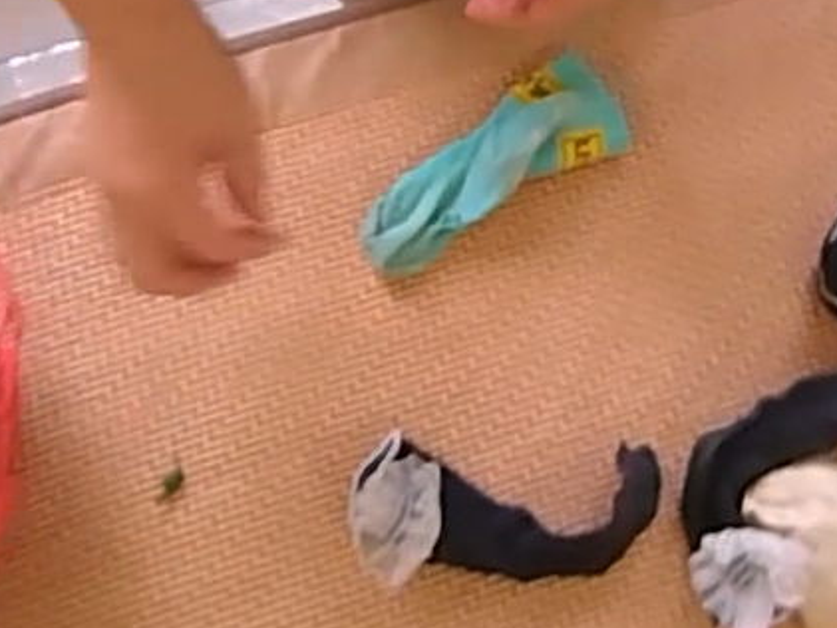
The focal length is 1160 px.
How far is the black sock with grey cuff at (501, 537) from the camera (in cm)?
59.2
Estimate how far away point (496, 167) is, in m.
0.621
